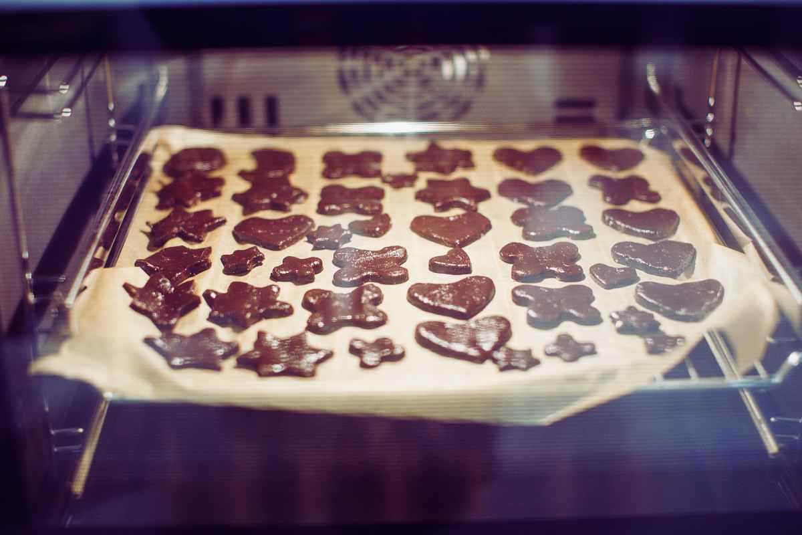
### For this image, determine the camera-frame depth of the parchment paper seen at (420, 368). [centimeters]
Relative to the camera, the parchment paper seen at (420, 368) sits at a depth of 79.1 centimeters.

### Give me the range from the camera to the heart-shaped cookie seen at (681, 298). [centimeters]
In this image, the depth of the heart-shaped cookie seen at (681, 298) is roughly 84.8 centimeters.

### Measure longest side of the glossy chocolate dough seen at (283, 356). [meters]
A ruler laid along the glossy chocolate dough seen at (283, 356) would read about 0.060 meters.

